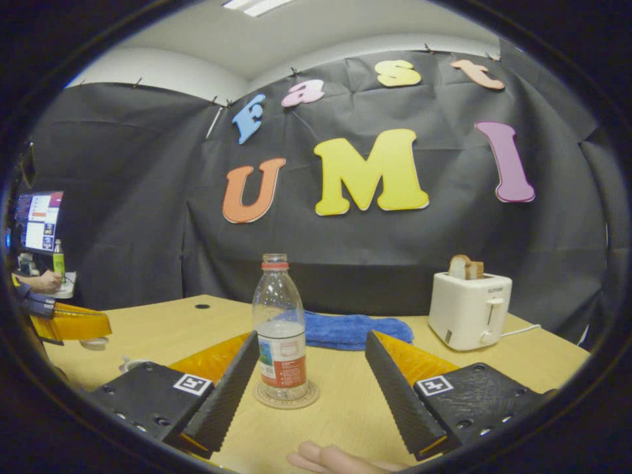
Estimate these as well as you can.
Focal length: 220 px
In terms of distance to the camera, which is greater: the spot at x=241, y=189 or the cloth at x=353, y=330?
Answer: The spot at x=241, y=189.
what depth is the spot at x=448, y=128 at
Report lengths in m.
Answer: About 0.511 m.
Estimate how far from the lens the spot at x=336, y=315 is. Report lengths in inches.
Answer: About 25.5 in.
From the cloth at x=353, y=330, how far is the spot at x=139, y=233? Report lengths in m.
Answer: About 1.165 m.
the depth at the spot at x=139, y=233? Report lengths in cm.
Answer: About 86.4 cm.
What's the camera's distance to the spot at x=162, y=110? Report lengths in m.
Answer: About 0.977 m.
